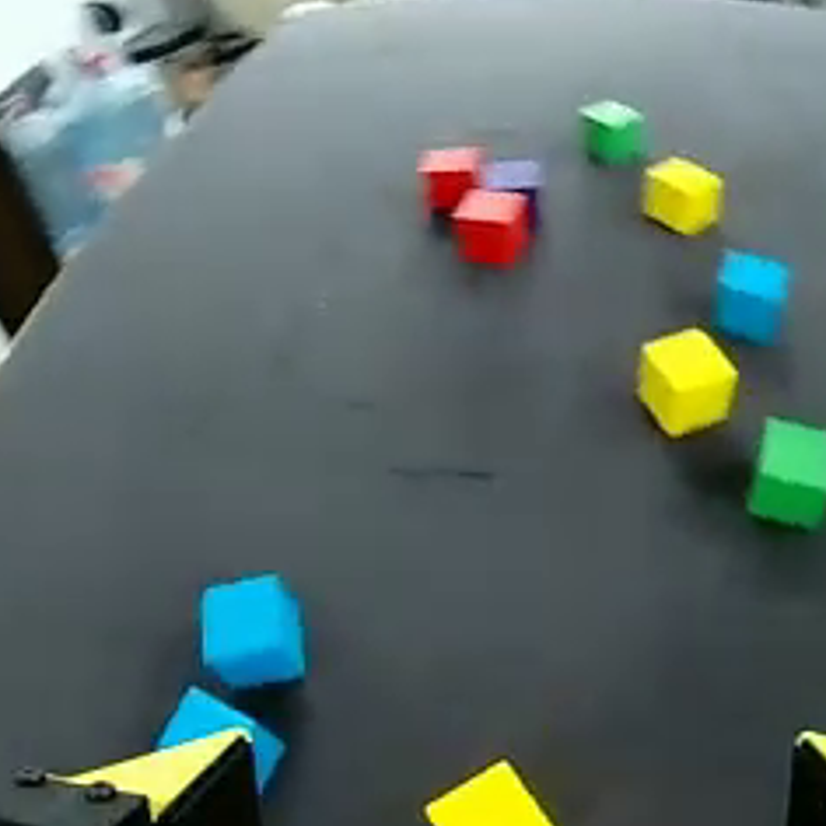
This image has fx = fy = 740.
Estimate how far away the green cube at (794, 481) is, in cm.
29.9
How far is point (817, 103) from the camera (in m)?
0.524
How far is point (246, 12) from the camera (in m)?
1.711
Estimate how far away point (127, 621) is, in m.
0.283
